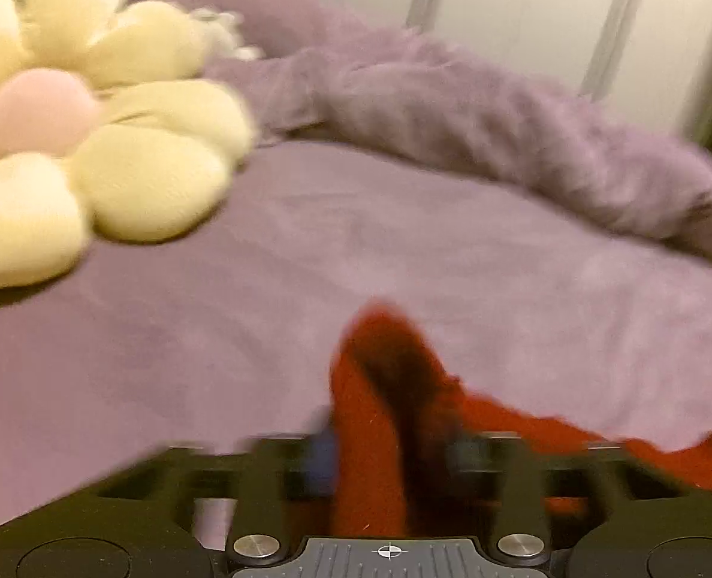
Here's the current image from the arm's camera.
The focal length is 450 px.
The range from the camera to the point at (207, 48) is 593 millimetres.
The 3D distance between the point at (207, 94) and the point at (90, 426) comes to 427 millimetres.
The point at (703, 300) and the point at (12, 288) sit about 835 millimetres from each other.
For the point at (90, 426) versus the point at (207, 94), closer to the camera is the point at (90, 426).
From where the picture was taken, the point at (12, 288) is about 292 millimetres away.
The camera sees the point at (165, 383) at a depth of 265 millimetres.
